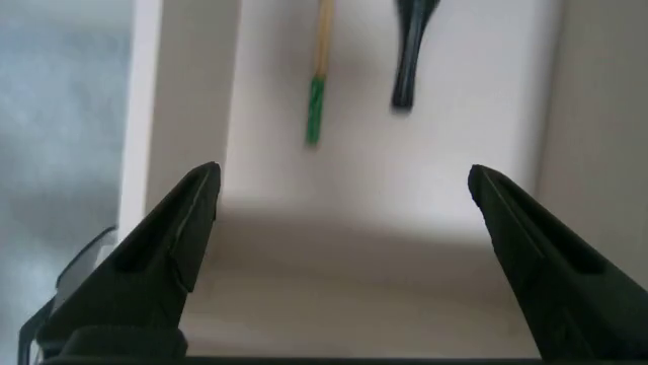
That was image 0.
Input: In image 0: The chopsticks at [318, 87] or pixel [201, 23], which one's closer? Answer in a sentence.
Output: From the camera's viewpoint, the closer of pixel [201, 23] and the chopsticks at [318, 87] is pixel [201, 23].
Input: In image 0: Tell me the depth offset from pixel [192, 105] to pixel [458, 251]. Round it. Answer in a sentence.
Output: Relative to pixel [192, 105], pixel [458, 251] is further back by 9 centimeters.
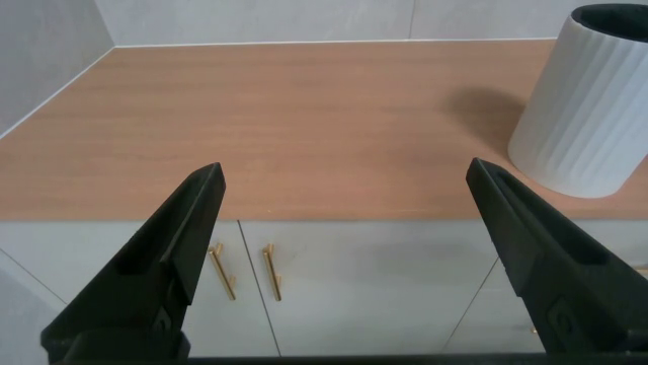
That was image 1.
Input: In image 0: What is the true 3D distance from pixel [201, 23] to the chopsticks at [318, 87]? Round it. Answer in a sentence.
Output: The Euclidean distance from pixel [201, 23] to the chopsticks at [318, 87] measures 13 centimeters.
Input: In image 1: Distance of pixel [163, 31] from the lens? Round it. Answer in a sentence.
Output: Pixel [163, 31] is at a depth of 86 centimeters.
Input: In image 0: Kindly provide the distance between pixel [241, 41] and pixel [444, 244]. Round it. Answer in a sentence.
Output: The actual distance between pixel [241, 41] and pixel [444, 244] is close to 32 centimeters.
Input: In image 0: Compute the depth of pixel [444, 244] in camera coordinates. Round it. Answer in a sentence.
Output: From the lens, pixel [444, 244] is about 37 centimeters away.
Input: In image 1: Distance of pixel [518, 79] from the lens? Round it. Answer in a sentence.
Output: Looking through the camera, pixel [518, 79] is about 70 centimeters away.
